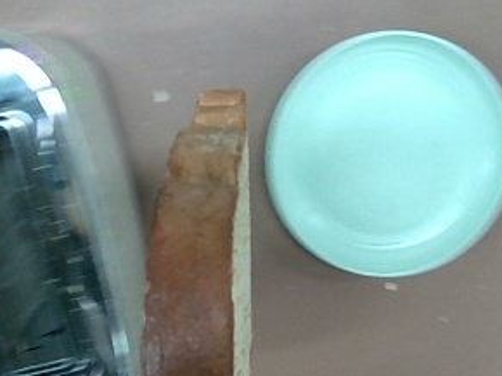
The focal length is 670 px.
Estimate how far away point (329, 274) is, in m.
0.575
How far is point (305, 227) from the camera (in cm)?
54.9
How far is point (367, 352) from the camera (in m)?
0.590
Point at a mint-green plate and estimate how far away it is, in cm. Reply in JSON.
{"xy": [393, 139], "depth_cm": 55.1}
